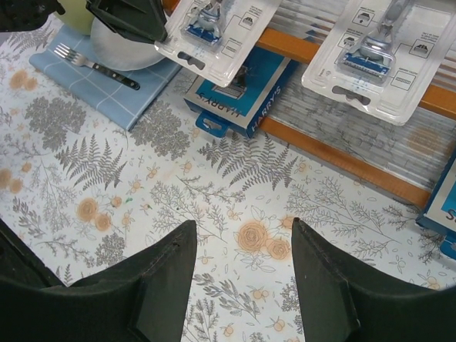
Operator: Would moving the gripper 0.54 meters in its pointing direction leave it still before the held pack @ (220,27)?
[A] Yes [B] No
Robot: B
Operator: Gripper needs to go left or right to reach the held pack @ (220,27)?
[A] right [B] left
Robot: B
